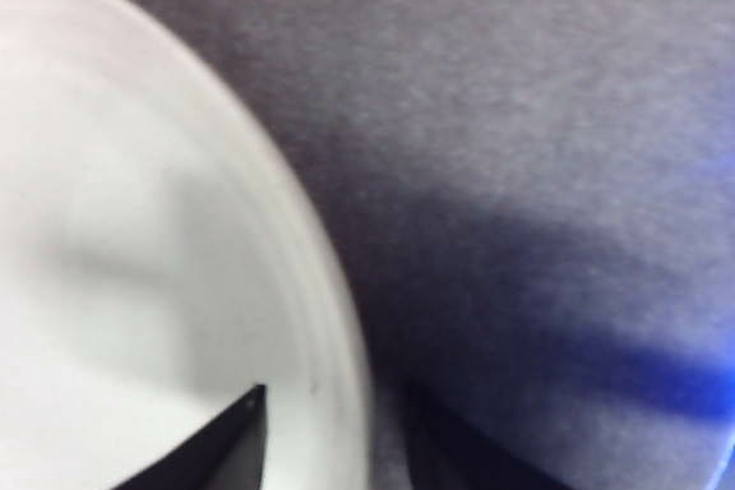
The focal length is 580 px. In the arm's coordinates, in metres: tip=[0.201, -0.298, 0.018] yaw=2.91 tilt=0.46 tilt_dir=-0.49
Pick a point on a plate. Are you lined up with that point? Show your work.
Plate: at (86, 271)
Where the gripper would land: (342, 396)
Error right in the picture ≈ -0.070 m
Error up in the picture ≈ 0.026 m
Picture right, in the arm's axes = (cos(yaw), sin(yaw)) = (cos(2.91), sin(2.91)) = (-0.973, 0.230)
Picture up, in the arm's axes = (-sin(yaw), cos(yaw)) = (-0.230, -0.973)
Move = error right * picture right + error up * picture up = -0.070 * (-0.973, 0.230) + 0.026 * (-0.230, -0.973) = (0.062, -0.041) m
Target = tip + move = (0.201, -0.298) + (0.062, -0.041) = (0.263, -0.339) m
Length of the move = sqrt(0.062^2 + (-0.041)^2) = 0.074 m
Lined up (within 0.02 m)? 0.074 >= 0.02, so no
